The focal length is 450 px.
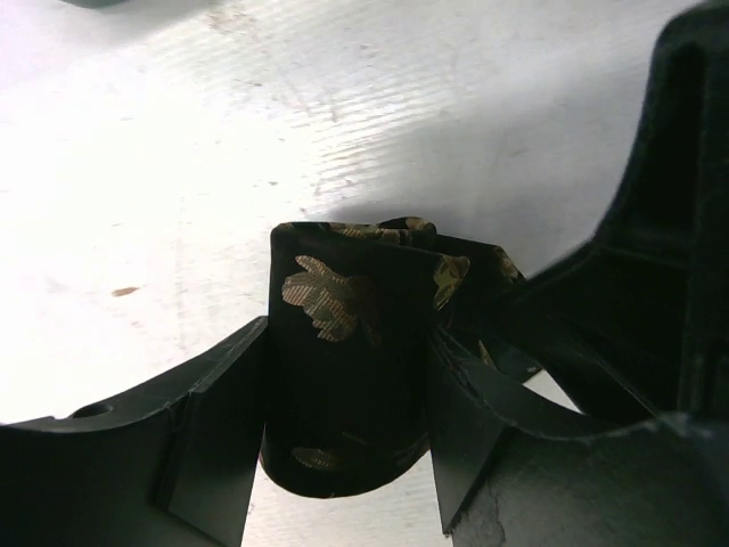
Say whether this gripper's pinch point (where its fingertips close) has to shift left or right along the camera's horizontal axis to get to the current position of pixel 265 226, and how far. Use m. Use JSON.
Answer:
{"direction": "left", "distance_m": 0.037}

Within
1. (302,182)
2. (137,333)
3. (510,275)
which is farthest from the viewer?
(137,333)

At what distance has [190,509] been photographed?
7.9 cm

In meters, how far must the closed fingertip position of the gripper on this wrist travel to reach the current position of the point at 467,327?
0.045

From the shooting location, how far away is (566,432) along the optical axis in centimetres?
6.2

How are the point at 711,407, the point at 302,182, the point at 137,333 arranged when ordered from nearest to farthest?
the point at 711,407 < the point at 302,182 < the point at 137,333

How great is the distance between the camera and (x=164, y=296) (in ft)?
0.688

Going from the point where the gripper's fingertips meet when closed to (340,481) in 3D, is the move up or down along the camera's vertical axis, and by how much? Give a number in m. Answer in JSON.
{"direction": "down", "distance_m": 0.036}

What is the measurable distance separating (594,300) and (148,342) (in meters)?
0.195

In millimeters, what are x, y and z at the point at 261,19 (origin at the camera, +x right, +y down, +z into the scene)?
(-40, -101, 174)

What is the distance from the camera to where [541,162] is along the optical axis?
17.7cm

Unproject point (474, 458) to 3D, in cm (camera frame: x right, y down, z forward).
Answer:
(1.9, 3.1, 7.6)

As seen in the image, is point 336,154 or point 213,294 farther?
point 213,294

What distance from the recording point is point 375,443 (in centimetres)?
11.9

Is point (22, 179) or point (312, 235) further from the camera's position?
point (22, 179)

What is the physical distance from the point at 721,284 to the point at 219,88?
0.591 ft

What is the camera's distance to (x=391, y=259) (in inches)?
4.60

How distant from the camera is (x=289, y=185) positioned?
7.48 inches

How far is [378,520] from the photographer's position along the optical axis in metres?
0.230

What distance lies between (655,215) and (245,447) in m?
0.104

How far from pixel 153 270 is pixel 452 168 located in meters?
0.142

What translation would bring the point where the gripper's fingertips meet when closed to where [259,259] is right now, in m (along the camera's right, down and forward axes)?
(-0.041, -0.026, 0.051)

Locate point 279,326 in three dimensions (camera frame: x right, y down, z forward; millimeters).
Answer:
(-22, 13, 121)

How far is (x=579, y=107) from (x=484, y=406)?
0.465 feet

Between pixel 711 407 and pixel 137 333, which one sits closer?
pixel 711 407

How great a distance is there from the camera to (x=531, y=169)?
0.178m

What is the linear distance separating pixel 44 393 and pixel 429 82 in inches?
9.55
